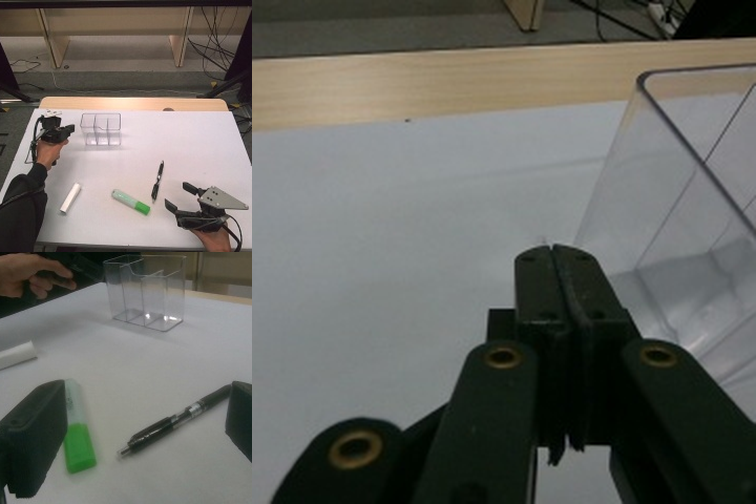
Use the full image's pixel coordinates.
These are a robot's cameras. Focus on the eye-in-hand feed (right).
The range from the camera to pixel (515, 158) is 24.0 cm.
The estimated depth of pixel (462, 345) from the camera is 17.3 cm.
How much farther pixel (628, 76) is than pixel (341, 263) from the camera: 15.3 cm.
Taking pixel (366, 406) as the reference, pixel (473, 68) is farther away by 16.5 cm.
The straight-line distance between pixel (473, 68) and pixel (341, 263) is 19.4 cm.
